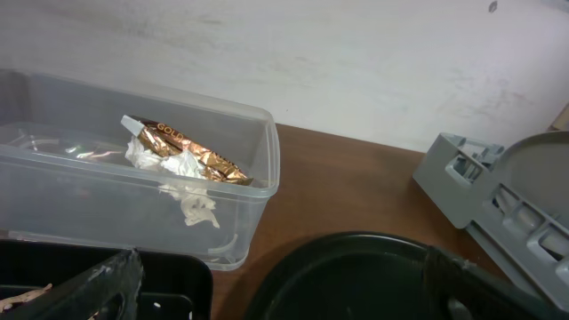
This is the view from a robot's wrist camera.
**Approach-axis distance from fingertips to the gold foil wrapper at (164, 140), please.
a) 5.5 cm
b) 11.9 cm
c) 25.5 cm**
c) 25.5 cm

**Sideways move to line up with the gold foil wrapper at (164, 140), please.
a) 14.7 cm to the left
b) 14.7 cm to the right**
a) 14.7 cm to the left

